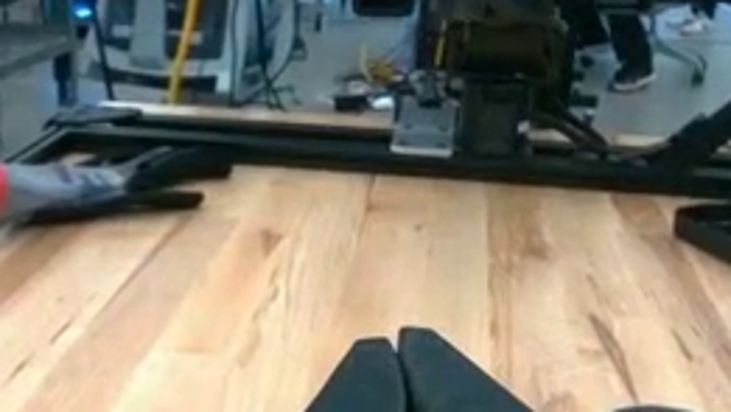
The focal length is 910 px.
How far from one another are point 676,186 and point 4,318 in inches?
20.82

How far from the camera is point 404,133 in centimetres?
80.9

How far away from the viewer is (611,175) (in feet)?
2.501

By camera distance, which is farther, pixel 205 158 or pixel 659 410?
pixel 205 158

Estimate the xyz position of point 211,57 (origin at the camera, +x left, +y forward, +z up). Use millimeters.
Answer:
(450, 2627, 430)

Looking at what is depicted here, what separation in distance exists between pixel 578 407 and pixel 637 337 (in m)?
0.089

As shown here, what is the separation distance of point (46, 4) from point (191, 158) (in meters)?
2.940

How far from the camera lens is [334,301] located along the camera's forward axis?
55.5cm

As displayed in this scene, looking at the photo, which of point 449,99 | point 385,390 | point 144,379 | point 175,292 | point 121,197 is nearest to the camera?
point 385,390

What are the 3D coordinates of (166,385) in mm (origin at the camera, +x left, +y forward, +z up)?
(101, 456, -91)

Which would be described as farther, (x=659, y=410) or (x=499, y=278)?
(x=499, y=278)

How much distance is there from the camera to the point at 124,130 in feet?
2.666

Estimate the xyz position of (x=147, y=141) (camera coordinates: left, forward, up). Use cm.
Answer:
(19.4, 79.4, 5.7)

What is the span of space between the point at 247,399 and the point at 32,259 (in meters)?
0.226

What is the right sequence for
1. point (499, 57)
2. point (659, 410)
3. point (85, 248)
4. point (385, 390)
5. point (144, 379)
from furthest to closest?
point (499, 57) > point (85, 248) > point (144, 379) > point (659, 410) > point (385, 390)

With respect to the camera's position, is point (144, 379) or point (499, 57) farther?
point (499, 57)

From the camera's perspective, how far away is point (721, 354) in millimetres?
510

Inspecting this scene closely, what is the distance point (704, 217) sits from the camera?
67.7cm

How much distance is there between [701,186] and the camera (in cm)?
75.5

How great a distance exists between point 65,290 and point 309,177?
0.266 metres

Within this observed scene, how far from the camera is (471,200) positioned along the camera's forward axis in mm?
728

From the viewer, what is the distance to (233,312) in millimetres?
533

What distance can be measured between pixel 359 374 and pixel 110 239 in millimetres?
564
